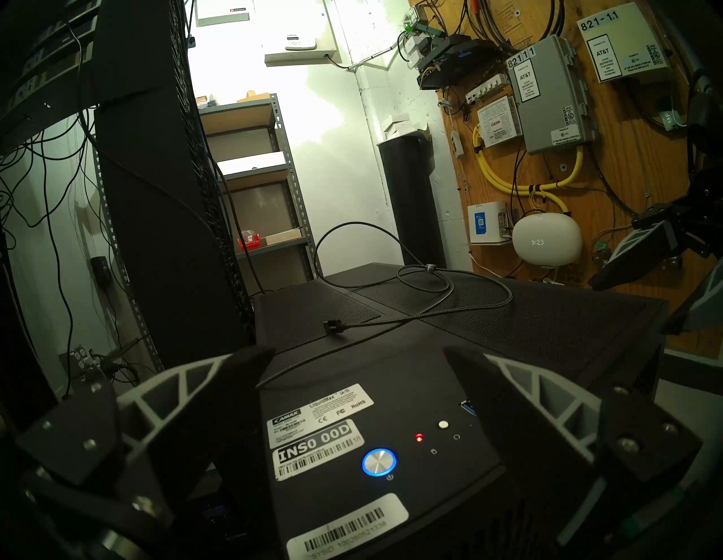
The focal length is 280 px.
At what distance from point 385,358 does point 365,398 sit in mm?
53

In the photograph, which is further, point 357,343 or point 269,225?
point 269,225

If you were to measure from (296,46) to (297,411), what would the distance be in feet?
6.65

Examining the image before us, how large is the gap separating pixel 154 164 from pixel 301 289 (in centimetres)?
36.1

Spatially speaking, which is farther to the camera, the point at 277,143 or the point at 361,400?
the point at 277,143

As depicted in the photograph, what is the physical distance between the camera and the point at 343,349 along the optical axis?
0.883ft

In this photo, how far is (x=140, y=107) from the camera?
33.9 cm

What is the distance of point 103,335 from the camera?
1.23 metres

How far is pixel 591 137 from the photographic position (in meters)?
0.74

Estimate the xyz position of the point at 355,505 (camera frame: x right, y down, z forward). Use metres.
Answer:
(-0.002, 0.100, 0.108)

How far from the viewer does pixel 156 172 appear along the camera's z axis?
14.25 inches

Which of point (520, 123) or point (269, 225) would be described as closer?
point (520, 123)

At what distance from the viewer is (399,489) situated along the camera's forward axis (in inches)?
4.40

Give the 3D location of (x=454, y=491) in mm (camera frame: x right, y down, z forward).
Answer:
(40, 91, 104)

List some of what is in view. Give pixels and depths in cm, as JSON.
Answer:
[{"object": "blue-lit button", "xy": [378, 462], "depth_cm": 13.0}]

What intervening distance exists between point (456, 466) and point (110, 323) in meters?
1.85

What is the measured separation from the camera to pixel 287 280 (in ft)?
5.56

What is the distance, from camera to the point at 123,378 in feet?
3.73
